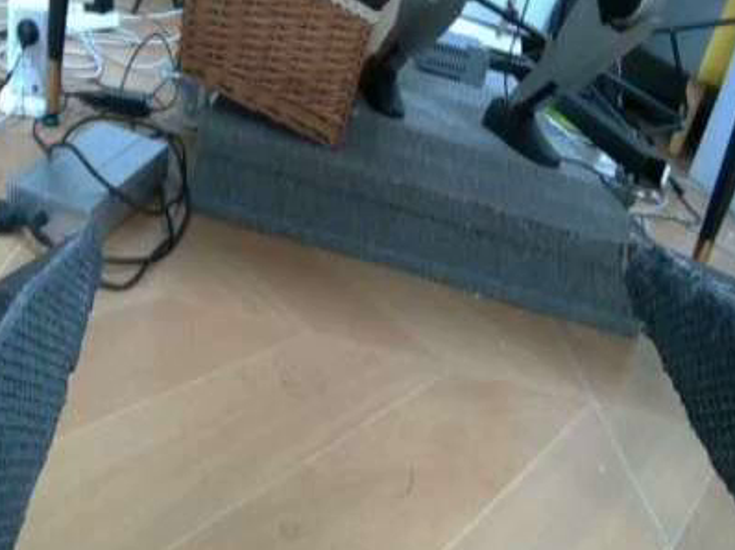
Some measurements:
Question: how far away is the spot at (578, 471) from the wicker basket at (283, 39)
Use millimeters. No need to be exact. Digits only.
Answer: 610

Question: Would you say the spot at (174, 154) sits under 500 millimetres away from the camera? Return a boolean.
Answer: false

Question: How far from the camera would you say the wicker basket at (283, 39) is in millimeters? No need to be exact. Digits only.
Answer: 914

